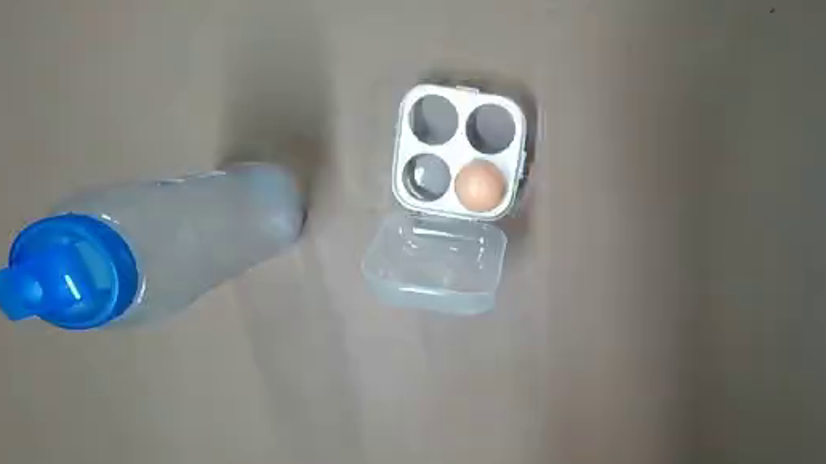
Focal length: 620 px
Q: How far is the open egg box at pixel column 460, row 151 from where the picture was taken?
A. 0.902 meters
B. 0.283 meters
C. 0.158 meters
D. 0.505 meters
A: D.
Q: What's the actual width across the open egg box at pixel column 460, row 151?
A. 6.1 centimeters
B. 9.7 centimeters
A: B.
